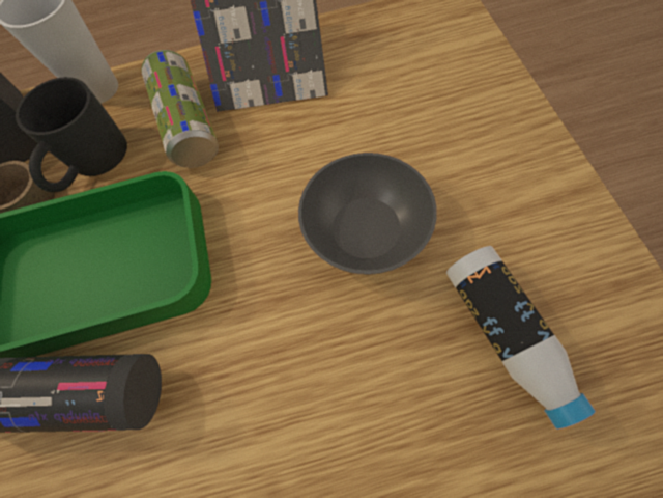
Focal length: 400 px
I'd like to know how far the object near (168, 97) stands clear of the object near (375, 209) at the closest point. 11.8 centimetres
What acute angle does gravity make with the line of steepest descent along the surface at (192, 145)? 0 deg
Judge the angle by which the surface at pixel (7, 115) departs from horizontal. 90 deg
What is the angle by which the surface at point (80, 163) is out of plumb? 4 deg
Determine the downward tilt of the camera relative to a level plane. 66 deg
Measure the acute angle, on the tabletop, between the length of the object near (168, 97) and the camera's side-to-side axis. 67 deg
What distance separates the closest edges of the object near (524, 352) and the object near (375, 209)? 2.8 centimetres
